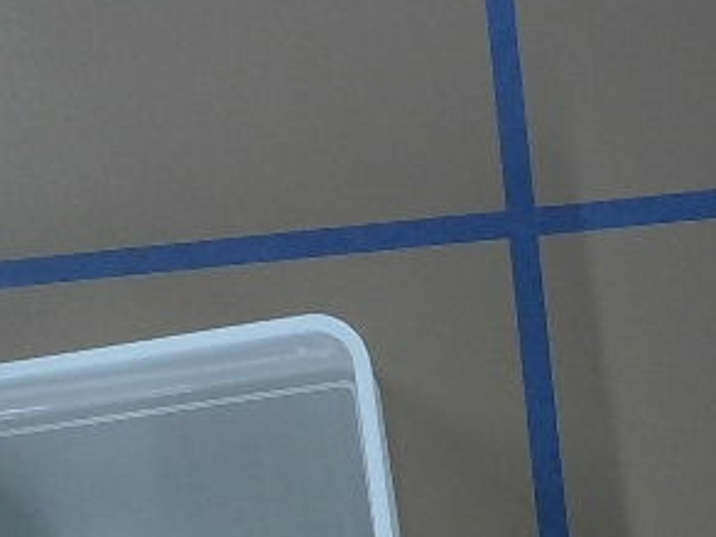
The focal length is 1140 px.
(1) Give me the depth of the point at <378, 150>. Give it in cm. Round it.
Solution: 41 cm
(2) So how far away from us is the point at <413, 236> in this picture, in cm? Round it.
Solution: 40 cm
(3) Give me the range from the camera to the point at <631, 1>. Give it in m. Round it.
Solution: 0.40 m
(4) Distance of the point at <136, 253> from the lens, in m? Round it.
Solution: 0.41 m
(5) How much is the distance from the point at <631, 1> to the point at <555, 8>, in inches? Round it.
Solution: 1 in
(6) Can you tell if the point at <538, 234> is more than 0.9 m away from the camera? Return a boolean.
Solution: false
